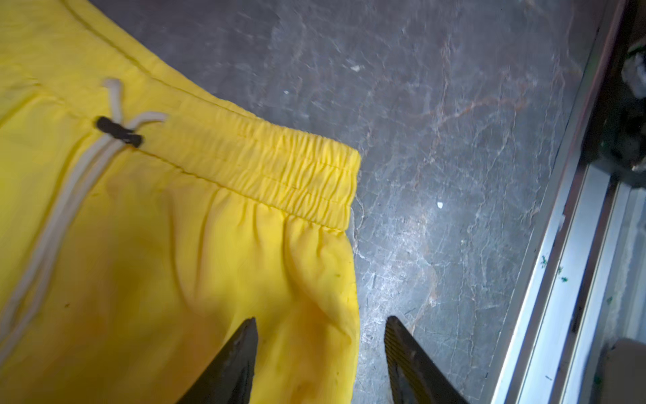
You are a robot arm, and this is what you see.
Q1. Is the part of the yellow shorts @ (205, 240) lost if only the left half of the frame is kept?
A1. no

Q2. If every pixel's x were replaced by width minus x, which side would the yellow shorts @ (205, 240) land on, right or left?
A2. right

